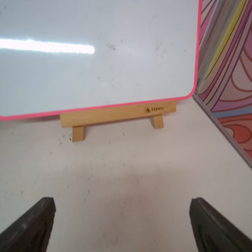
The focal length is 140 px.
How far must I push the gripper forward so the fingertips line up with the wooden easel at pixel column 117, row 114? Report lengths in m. 0.149 metres
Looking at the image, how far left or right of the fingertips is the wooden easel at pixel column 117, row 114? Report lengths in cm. left by 1.3 centimetres
